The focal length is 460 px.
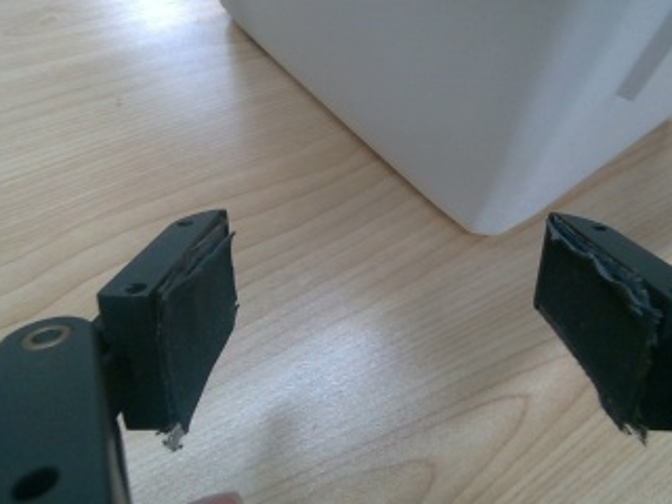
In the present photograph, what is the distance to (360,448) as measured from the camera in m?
0.141

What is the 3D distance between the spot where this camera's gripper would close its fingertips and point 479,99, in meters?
0.062

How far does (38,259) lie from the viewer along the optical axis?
0.178m

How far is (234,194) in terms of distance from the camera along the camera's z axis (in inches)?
7.73

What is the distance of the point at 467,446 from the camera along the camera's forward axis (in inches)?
5.56

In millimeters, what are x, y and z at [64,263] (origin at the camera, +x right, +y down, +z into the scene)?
(-103, 4, 177)

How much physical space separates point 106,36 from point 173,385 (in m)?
0.251

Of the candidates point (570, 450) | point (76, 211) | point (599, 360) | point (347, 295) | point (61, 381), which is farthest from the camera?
point (76, 211)

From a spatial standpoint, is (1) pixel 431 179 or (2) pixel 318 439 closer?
(2) pixel 318 439

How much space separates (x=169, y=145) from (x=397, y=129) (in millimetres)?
106

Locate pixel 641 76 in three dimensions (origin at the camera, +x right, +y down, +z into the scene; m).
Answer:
(0.085, -0.049, 0.121)

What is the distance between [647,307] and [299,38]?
185 mm

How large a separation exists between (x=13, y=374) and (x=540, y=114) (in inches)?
5.12

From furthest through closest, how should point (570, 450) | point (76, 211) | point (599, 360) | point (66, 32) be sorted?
point (66, 32) > point (76, 211) > point (570, 450) > point (599, 360)

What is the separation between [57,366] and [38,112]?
0.671 feet

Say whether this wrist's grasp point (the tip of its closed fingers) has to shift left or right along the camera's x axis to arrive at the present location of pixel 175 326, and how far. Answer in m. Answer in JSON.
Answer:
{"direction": "left", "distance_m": 0.037}

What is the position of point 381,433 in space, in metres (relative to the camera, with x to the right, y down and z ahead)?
(0.014, 0.057, 0.143)

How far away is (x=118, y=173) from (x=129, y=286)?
0.481 ft

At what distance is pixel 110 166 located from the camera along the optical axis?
20.4 cm

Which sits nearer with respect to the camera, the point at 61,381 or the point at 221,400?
the point at 61,381

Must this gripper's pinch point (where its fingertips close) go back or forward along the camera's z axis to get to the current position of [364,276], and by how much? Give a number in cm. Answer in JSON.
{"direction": "forward", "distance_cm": 6.7}

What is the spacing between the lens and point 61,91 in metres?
0.232

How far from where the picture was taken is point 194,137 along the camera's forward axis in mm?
215

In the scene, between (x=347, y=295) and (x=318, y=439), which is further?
(x=347, y=295)

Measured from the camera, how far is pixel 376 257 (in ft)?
0.589

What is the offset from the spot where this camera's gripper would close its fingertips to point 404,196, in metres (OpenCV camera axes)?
(0.020, -0.020, 0.089)

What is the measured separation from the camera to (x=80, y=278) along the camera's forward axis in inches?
6.82
